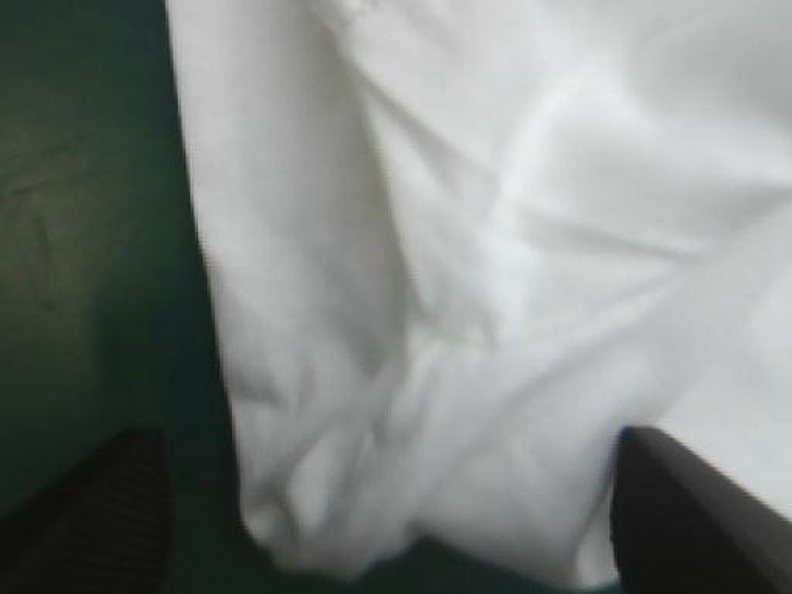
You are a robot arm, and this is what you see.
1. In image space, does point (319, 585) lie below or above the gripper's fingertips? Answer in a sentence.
Point (319, 585) appears below the gripper's fingertips in the photo.
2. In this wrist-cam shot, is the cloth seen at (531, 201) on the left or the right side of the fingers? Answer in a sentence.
Relative to my fingers, the cloth seen at (531, 201) is on my right.
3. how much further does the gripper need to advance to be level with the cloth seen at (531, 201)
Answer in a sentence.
The fingertips would draw level with the cloth seen at (531, 201) after a forward move of 1.5 centimetres.
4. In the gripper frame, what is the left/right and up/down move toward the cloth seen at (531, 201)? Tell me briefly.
Move 2.1 centimetres right and 4.1 centimetres up.
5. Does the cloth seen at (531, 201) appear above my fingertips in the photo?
Yes.
